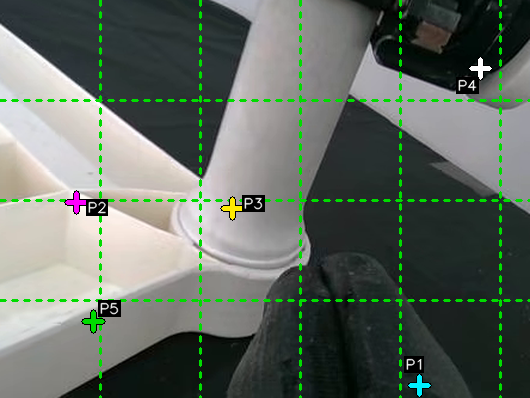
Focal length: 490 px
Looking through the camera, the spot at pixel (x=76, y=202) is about 211 millimetres away.
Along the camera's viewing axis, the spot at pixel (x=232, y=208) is 203 millimetres out.
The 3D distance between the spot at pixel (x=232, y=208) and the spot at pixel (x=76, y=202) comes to 67 millimetres.
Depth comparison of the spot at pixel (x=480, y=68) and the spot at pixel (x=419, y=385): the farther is the spot at pixel (x=480, y=68).
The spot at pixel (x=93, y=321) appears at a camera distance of 168 millimetres.
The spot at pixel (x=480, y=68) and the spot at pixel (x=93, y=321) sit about 151 millimetres from each other.
